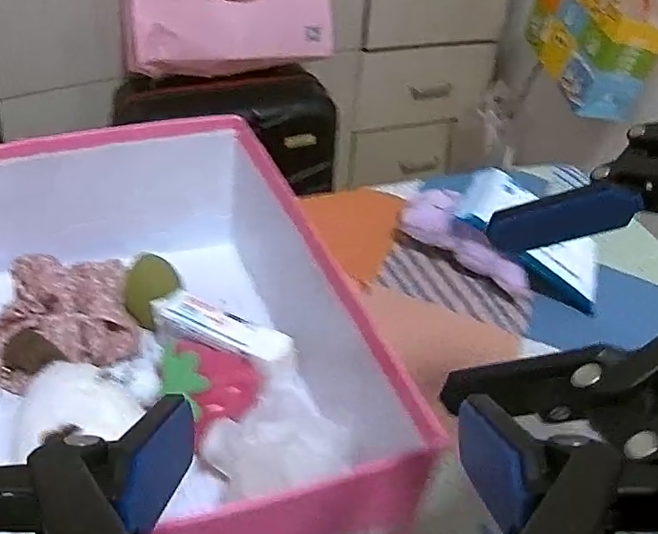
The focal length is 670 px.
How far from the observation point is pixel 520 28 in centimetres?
133.2

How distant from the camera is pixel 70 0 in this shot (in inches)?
37.97

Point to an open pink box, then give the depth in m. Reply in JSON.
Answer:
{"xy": [294, 532], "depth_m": 0.247}

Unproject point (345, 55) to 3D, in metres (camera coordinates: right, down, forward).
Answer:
(0.032, -0.414, 1.259)

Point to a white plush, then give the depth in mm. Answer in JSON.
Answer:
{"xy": [69, 406], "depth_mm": 294}

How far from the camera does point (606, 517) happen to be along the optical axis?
0.081 meters

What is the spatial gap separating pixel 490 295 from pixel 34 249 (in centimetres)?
33.7

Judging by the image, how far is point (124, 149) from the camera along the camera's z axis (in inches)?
16.77

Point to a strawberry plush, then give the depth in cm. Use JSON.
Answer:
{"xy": [221, 389], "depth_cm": 35.3}

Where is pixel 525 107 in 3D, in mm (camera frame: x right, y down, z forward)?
(431, -347, 1387)

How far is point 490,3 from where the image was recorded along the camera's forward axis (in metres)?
1.318

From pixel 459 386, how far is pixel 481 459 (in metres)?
0.058

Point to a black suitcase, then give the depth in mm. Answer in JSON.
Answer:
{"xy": [275, 120], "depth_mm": 1013}

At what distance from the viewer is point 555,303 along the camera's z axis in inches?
19.36

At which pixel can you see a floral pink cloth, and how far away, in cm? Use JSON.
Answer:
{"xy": [62, 300], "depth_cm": 39.5}

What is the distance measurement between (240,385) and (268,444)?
0.049 meters

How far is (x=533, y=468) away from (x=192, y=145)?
14.91 inches

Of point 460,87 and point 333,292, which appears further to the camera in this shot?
point 460,87

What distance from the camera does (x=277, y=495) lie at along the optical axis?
0.226m

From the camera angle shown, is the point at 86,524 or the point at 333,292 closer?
the point at 86,524

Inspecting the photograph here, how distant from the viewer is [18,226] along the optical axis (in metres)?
0.427

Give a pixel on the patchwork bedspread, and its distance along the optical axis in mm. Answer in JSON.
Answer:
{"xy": [607, 309], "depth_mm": 493}

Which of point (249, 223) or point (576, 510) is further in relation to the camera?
point (249, 223)
